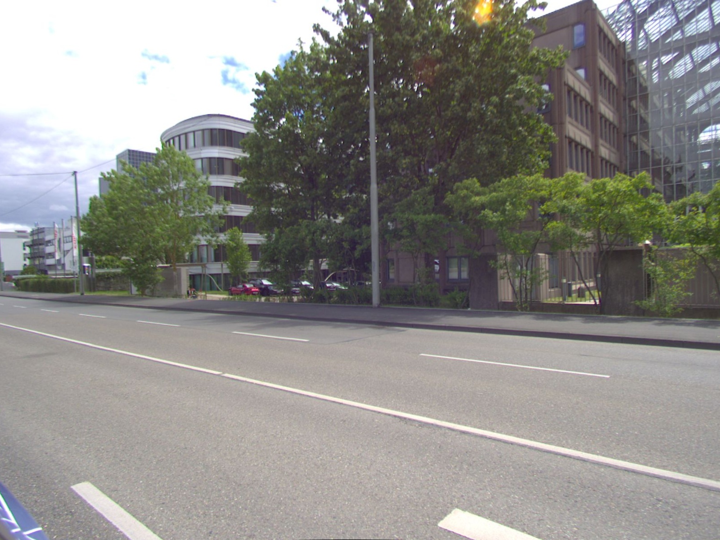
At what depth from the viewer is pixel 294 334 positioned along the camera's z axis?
11.6m

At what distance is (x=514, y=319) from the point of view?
487 inches

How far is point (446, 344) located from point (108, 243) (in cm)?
2964

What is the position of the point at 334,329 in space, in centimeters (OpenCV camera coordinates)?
(-71, 162, 1257)

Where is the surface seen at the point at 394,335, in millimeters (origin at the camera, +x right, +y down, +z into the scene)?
(854, 1597, 11226)

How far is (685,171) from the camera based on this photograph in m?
59.4

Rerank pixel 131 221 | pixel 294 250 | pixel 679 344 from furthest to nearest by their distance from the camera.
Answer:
1. pixel 131 221
2. pixel 294 250
3. pixel 679 344

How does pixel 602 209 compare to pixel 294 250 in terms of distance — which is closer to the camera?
pixel 602 209

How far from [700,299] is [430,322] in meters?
8.84

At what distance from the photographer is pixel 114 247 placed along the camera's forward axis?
31.9 metres

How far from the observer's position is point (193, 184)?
30174mm

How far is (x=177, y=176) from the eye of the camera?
3043cm

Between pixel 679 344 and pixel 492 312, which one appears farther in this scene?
pixel 492 312

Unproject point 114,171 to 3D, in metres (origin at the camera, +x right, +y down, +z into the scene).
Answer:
(-15.94, -6.18, 28.79)

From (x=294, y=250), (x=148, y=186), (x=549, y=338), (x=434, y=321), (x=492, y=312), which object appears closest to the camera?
(x=549, y=338)

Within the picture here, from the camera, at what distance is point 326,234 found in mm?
19587

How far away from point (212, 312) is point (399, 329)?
9654 mm

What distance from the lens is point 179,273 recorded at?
33630 mm

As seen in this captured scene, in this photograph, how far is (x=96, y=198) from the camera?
3145 cm

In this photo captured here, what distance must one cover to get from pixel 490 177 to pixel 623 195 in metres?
5.71

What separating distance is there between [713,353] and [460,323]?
17.8ft

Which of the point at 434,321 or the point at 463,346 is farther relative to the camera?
the point at 434,321

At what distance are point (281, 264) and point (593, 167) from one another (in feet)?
74.7
